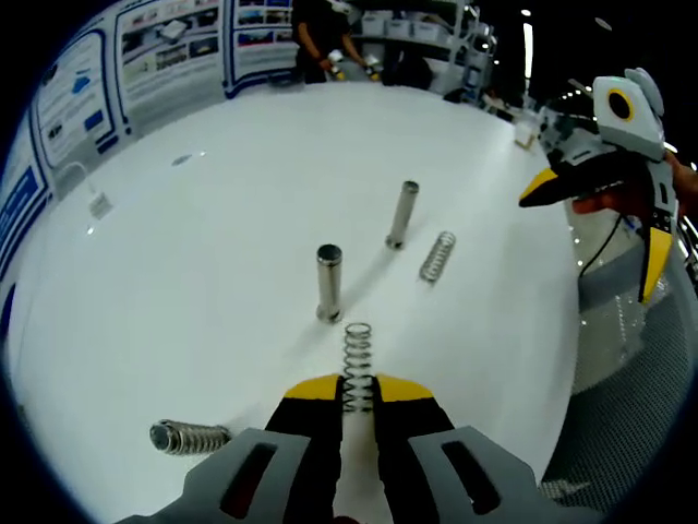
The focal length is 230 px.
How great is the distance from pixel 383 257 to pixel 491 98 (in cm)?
572.3

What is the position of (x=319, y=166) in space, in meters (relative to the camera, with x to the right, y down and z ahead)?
(-0.042, -0.127, 0.271)

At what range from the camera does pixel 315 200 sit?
0.733 ft

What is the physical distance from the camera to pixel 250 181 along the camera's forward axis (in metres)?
0.242

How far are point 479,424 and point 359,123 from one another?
0.504 metres

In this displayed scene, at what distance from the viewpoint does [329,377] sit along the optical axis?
101mm

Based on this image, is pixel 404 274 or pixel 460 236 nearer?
pixel 404 274

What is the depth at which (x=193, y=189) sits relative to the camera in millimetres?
232

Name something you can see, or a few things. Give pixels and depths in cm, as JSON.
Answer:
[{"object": "loose spring", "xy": [436, 255], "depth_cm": 18.3}]

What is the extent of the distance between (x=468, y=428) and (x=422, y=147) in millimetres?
405

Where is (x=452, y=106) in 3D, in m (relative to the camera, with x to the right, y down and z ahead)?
(0.489, -0.790, 0.858)

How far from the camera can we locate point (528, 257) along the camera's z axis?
202 mm

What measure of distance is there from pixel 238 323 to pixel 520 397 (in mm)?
203

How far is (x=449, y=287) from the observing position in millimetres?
169

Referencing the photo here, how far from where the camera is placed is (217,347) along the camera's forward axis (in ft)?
0.406

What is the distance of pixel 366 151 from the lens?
315mm

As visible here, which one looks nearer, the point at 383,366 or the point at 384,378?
the point at 384,378

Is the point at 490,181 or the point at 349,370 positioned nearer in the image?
the point at 349,370
